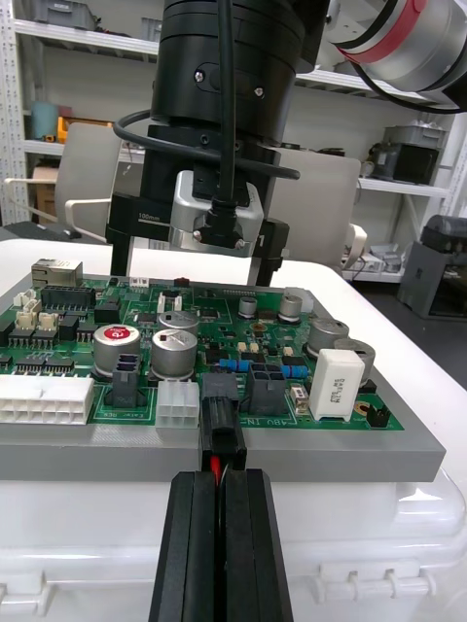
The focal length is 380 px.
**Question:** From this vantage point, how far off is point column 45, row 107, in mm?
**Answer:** roughly 2196 mm

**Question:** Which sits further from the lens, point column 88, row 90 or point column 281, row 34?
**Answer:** point column 88, row 90

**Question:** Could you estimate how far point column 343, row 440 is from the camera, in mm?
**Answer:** roughly 134 mm

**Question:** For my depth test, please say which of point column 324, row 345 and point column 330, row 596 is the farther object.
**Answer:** point column 324, row 345

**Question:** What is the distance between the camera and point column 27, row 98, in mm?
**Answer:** roughly 2254 mm

